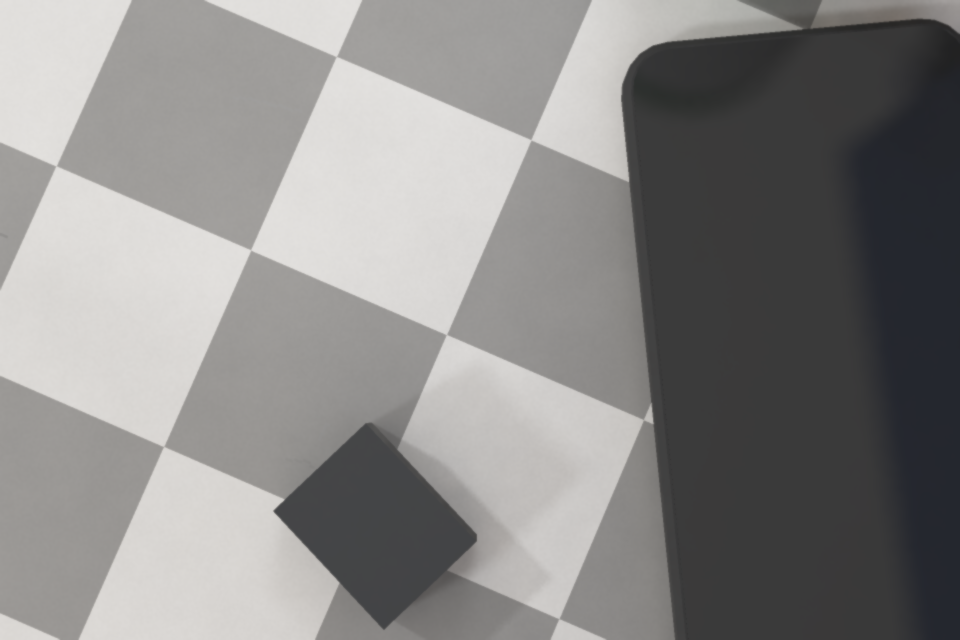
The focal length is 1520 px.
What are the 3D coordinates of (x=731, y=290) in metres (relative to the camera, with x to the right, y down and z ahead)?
(0.053, -0.006, 0.318)

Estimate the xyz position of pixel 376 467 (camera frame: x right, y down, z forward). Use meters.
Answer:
(-0.021, 0.030, 0.306)

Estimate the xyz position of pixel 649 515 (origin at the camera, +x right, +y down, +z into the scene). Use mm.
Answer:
(36, 42, 323)

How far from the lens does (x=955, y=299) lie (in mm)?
318

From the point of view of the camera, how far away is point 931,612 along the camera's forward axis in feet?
1.030

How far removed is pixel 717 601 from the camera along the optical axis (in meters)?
0.314

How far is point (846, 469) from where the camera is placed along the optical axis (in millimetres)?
316

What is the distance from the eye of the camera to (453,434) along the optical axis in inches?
12.76

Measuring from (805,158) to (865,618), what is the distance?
9.7 centimetres

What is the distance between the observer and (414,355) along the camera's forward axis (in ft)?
1.066

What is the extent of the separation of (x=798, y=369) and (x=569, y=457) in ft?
0.169

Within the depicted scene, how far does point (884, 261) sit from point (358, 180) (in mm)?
113

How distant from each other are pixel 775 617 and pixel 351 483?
0.092m

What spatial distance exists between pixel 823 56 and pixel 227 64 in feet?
0.418

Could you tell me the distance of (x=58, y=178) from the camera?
1.073 feet

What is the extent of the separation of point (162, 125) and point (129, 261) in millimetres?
30

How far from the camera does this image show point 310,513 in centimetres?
30.5

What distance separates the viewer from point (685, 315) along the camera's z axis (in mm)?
317
